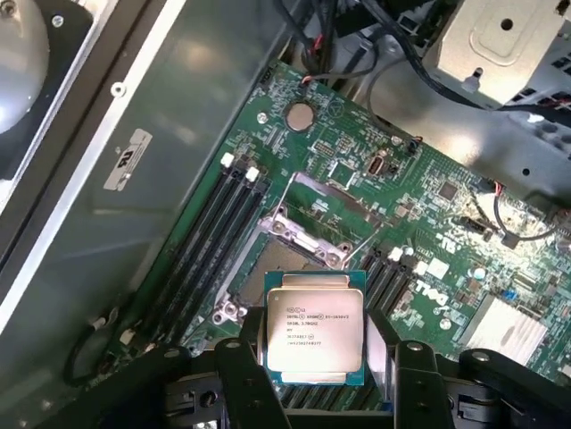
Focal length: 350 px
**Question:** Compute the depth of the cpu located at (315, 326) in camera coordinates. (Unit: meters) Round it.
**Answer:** Around 0.14 meters.

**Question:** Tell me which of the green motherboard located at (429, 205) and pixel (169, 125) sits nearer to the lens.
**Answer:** Pixel (169, 125).

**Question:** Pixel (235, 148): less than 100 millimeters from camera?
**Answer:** Nope.

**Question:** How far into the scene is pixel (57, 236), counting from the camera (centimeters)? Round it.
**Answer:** Around 12 centimeters.

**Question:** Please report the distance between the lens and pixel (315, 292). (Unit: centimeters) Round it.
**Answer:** Around 14 centimeters.

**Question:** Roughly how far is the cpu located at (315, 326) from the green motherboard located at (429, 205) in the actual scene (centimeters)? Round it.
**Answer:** Around 16 centimeters.

